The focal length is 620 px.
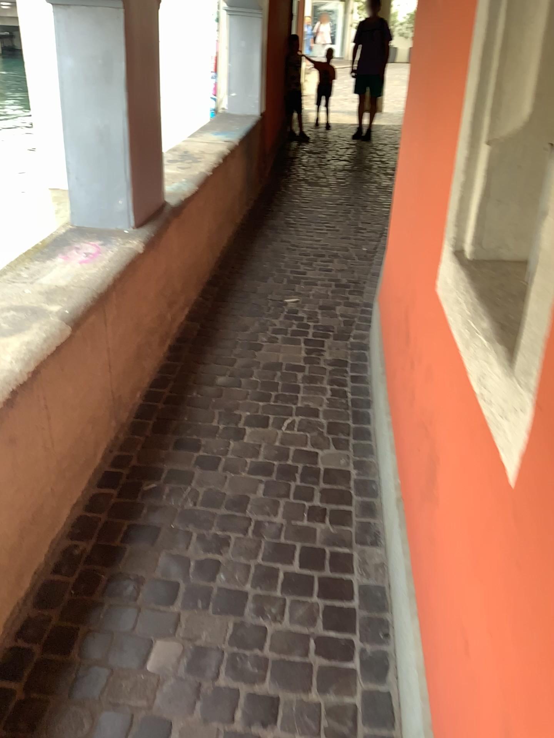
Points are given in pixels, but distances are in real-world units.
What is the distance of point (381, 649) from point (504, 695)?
83cm

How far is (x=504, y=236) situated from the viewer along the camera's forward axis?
4.50 feet

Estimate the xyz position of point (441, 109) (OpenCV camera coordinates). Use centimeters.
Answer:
(46, -70, 172)

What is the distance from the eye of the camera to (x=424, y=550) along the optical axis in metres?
1.42

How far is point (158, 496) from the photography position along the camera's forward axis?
6.81 feet

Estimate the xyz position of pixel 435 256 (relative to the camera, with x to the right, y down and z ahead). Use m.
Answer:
(0.45, -0.30, 1.75)

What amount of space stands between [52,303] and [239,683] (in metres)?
1.24

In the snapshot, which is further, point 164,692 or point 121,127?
point 121,127

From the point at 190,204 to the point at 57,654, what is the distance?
2.29 metres

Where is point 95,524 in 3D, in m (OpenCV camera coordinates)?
(-0.57, 0.52, 1.95)

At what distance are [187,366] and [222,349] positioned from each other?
0.23 m

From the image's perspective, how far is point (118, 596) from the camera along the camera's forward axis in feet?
5.63

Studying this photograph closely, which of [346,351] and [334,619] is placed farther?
[346,351]

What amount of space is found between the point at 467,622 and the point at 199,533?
108cm

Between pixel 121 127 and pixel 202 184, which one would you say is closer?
pixel 121 127

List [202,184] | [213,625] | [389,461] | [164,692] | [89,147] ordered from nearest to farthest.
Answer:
1. [164,692]
2. [213,625]
3. [389,461]
4. [89,147]
5. [202,184]

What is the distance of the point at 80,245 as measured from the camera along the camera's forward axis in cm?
243

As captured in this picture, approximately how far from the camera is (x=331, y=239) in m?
4.59

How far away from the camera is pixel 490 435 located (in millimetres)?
1041

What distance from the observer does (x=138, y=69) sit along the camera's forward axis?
8.09 ft

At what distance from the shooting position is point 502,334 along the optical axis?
3.57ft

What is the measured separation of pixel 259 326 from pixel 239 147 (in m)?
1.97

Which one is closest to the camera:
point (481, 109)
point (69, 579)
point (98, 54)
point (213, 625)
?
point (481, 109)
